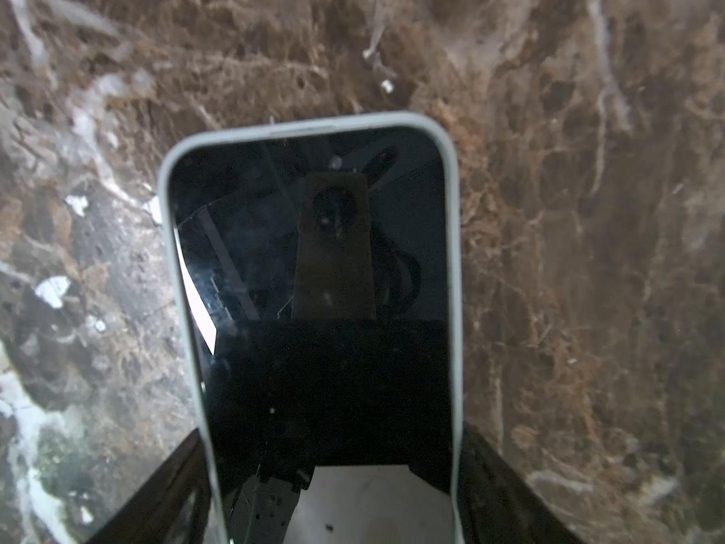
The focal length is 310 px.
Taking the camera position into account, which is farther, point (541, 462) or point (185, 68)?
point (541, 462)

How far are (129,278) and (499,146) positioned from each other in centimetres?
11.1

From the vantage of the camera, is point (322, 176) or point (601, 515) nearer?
point (322, 176)

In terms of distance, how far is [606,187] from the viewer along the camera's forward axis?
0.311 feet

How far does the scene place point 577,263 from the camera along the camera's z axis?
9.8 centimetres

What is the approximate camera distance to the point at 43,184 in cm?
7.5

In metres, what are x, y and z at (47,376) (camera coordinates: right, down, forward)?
(-0.096, 0.030, 0.084)

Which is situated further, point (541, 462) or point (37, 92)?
point (541, 462)

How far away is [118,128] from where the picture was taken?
0.075m

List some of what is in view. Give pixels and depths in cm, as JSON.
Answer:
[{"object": "phone", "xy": [308, 263], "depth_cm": 8.5}]

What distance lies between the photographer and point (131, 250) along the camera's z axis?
0.265 feet

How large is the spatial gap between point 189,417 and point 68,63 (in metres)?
0.098

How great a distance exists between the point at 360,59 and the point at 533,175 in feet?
0.187

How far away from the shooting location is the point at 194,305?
0.278 ft

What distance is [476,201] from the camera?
9.1 cm

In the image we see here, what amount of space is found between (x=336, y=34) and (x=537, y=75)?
0.181ft

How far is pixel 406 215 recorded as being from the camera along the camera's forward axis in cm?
8.7

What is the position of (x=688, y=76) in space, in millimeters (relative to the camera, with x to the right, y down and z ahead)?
(89, -50, 92)
